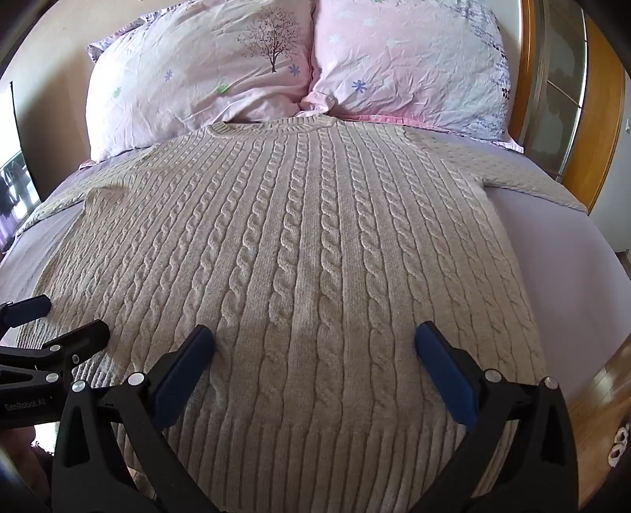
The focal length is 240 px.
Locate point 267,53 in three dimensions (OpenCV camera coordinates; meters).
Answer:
(-0.084, -0.361, 0.308)

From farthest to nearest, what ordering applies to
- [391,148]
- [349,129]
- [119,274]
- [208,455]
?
[349,129], [391,148], [119,274], [208,455]

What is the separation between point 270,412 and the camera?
0.085m

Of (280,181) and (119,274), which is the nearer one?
(119,274)

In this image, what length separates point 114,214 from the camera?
195mm

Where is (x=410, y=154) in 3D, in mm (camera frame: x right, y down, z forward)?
(114, -124, 257)

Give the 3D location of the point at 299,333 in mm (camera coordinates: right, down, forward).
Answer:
(-8, 35, 111)

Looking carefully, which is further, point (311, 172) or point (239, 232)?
point (311, 172)

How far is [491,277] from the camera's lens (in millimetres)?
128

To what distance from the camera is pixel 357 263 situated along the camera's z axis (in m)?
0.140

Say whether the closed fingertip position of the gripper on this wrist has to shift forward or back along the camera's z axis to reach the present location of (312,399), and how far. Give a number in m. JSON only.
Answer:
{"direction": "back", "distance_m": 0.040}

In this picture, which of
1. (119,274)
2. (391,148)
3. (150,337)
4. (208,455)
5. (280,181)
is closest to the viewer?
(208,455)

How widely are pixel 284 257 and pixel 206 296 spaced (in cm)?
5.1

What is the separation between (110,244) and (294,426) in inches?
8.28

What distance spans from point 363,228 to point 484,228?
0.340 feet

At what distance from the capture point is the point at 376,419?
81 mm

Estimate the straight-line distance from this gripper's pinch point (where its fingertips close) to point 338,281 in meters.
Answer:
0.027

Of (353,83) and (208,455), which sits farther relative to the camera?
(353,83)

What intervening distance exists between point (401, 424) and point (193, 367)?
8.8 centimetres

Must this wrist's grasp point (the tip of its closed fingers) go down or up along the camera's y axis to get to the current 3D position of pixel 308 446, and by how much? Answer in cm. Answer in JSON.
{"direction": "down", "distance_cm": 3.7}

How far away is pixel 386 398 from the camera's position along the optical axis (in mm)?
88

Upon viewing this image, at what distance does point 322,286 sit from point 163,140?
1.441 ft

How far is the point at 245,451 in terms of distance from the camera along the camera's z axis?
7.2 cm

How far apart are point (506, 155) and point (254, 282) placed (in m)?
0.517

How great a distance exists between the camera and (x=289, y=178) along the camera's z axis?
21.6cm

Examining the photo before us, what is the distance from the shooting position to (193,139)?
0.333 metres

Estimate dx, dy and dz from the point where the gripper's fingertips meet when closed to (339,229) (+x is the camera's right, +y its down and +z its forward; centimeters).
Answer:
(1.5, -5.6, 3.4)
